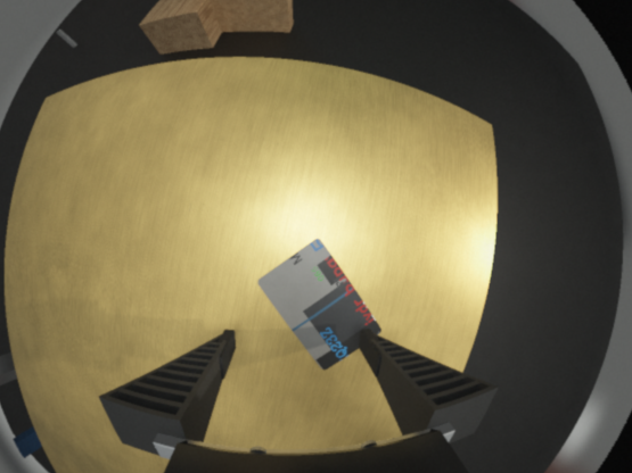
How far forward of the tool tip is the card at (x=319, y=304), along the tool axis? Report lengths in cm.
about 2.0cm
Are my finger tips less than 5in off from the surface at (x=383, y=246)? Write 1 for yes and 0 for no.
1
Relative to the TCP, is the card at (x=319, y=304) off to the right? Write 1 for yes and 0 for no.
1
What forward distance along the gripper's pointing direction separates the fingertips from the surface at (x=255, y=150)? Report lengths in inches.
about 1.5in
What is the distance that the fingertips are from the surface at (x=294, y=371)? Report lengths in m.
about 0.038m
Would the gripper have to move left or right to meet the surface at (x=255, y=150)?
left
